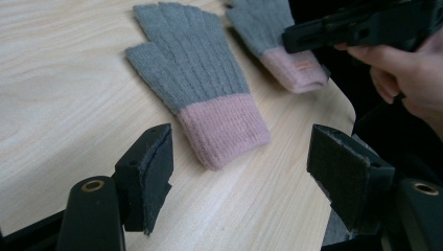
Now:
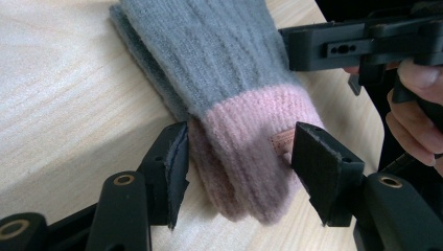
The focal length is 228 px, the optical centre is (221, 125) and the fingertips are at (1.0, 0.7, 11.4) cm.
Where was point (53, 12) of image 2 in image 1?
[95, 59]
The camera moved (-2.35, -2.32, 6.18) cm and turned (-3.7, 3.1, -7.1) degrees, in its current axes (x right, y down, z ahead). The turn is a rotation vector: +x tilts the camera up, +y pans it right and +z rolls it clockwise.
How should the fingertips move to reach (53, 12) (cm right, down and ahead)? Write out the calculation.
In image 1: (95, 59)
Lens distortion: small
Without the rotation = (95, 59) rotated by (3.7, -3.1, 7.1) degrees = (86, 23)
Disparity in x = 86 - 53 = 33 px
Pixels from centre = 86 - 221 = -135 px
Depth = (focal length * move right - pixels from centre * move ahead) / disparity = (228 * (-2.35) - (-135) * 6.18) / 33 = (-535.8 - (-834.3)) / 33 = 298.5 / 33 = 9.0 cm
Right of the camera = (x - centre x) * depth / focal length = (53 - 221) * 9.0 / 228 = -6.6 cm
Down from the camera = (y - centre y) * depth / focal length = (12 - 125) * 9.0 / 228 = -4.5 cm
Offset = (right, down, depth) - fingertips = (-6.6, -4.5, 9.0) - (1.0, 0.7, 11.4) = (-7.6, -5.2, -2.4) cm
Between the fingers? no
